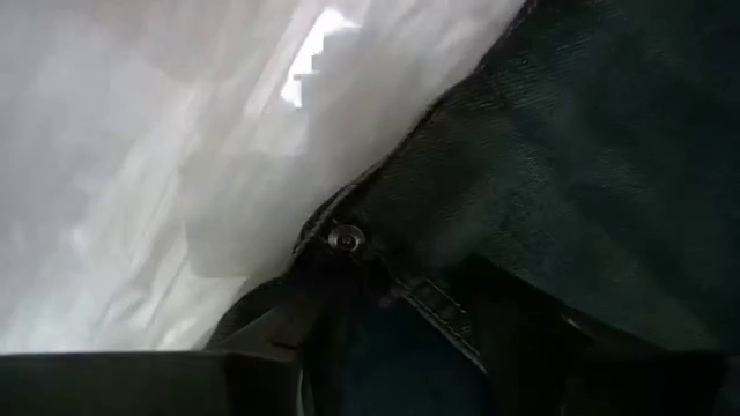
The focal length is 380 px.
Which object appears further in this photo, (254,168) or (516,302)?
(254,168)

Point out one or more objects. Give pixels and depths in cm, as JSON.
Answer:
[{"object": "button", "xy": [345, 240], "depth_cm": 10.8}]

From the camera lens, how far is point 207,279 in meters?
0.116

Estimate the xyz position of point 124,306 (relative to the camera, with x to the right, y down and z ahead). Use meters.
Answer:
(-0.079, 0.030, 0.117)

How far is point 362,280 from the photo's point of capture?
110mm

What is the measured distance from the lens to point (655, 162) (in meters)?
0.106

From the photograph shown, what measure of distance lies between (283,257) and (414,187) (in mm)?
45

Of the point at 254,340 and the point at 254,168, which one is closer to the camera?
the point at 254,340

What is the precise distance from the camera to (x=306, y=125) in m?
0.106

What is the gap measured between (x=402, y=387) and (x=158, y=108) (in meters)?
0.111

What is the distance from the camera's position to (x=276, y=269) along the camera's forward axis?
0.117 meters

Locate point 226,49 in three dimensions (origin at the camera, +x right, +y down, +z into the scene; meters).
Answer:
(-0.040, -0.044, 0.100)

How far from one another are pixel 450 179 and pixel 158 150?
8.3 centimetres

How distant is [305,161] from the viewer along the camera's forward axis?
0.355ft

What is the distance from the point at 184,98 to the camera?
0.338 feet

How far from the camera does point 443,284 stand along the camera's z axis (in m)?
0.110

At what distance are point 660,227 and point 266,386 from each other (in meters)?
0.119
